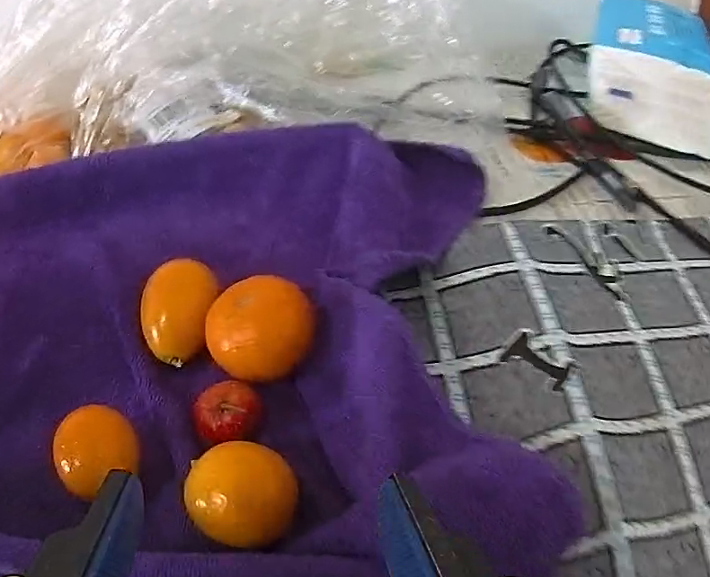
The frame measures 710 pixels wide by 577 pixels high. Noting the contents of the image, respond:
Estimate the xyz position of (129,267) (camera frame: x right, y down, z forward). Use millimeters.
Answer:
(-106, -11, 247)

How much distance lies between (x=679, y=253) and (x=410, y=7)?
0.207m

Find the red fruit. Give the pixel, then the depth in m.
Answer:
(228, 411), 0.175 m

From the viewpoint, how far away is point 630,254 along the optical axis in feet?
0.790

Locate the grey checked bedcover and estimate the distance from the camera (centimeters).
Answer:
(653,415), 18.2 centimeters

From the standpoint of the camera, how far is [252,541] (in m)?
0.145

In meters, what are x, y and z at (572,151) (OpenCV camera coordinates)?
(0.127, -0.080, 0.298)

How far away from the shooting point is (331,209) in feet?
0.831

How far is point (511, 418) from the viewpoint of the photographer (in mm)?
187

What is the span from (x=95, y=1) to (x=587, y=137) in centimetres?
31.9

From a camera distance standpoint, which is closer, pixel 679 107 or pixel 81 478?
pixel 81 478

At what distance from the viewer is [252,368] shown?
187 mm

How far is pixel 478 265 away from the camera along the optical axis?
0.232 m

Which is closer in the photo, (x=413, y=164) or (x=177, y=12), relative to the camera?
(x=413, y=164)

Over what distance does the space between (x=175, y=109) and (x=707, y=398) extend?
0.976 feet

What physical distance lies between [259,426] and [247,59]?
21.9cm

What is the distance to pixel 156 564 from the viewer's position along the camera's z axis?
0.126m

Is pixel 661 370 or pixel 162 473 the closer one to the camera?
pixel 162 473

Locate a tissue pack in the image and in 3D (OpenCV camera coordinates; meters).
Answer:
[658, 87], at (0.183, -0.120, 0.279)

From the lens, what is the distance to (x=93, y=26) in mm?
313
